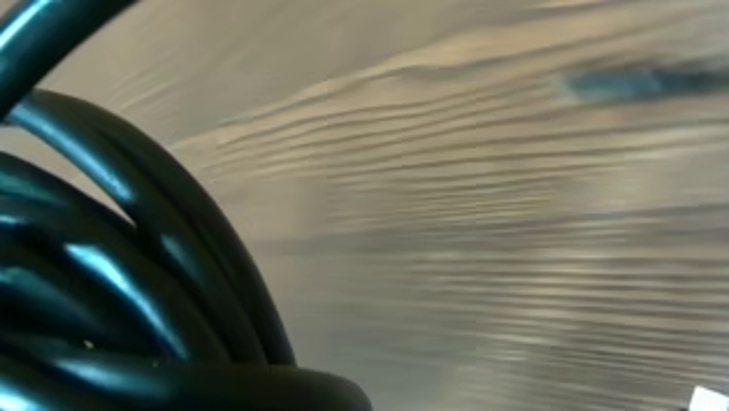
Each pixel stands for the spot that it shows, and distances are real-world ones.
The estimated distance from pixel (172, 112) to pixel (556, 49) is 12.2 inches.
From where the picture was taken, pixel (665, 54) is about 8.8 inches away.
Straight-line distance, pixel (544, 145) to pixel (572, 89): 0.8 inches.
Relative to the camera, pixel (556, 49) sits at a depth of 10.0 inches.
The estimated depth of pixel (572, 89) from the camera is 9.8 inches.
